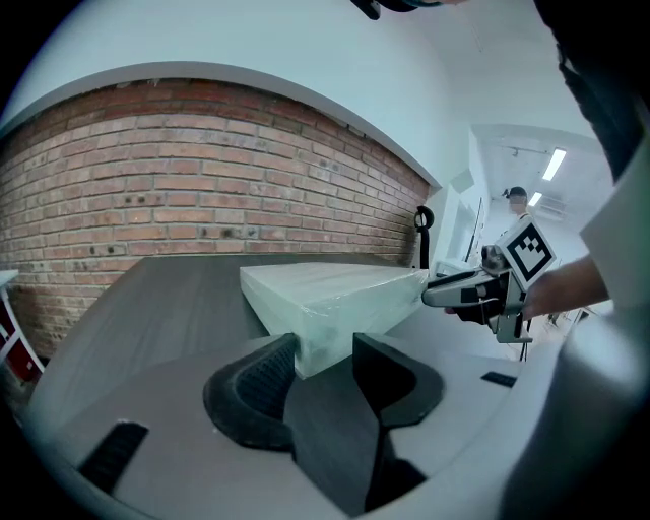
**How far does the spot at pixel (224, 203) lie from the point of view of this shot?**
49.8 cm

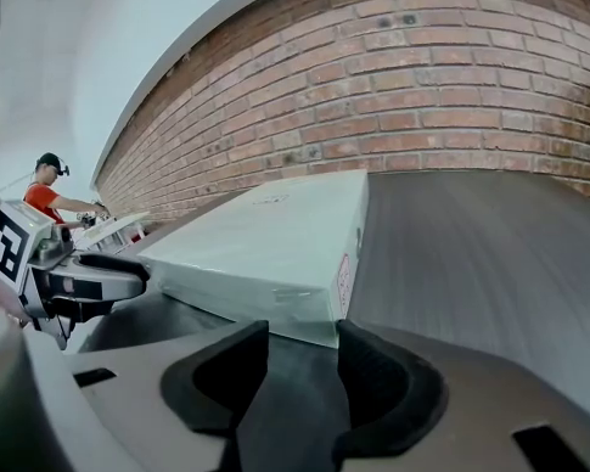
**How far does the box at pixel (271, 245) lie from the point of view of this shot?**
12.6 cm

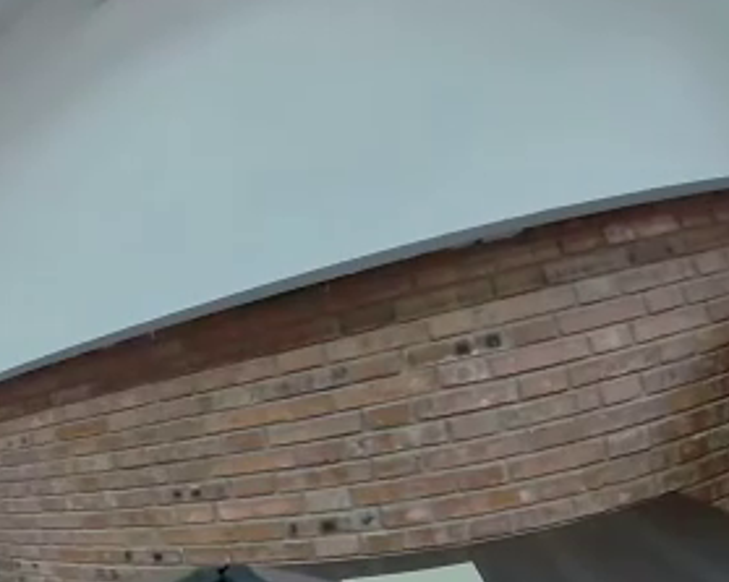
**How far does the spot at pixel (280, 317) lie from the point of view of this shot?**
97.7 cm

